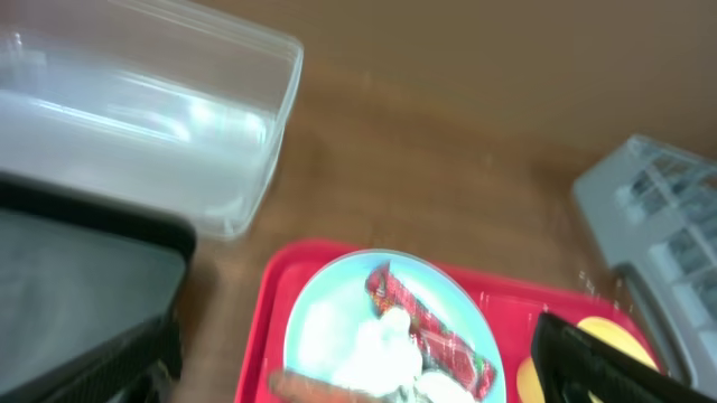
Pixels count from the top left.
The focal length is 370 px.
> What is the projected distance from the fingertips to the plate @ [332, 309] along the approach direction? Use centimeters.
The plate @ [332, 309]: 16.7 cm.
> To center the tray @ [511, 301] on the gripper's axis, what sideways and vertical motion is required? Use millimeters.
Shift 159 mm right and 186 mm down.
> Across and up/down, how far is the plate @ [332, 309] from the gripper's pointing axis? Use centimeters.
You'd move 2.2 cm left and 14.5 cm down.
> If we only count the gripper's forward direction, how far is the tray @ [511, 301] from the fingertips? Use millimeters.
222 mm more.
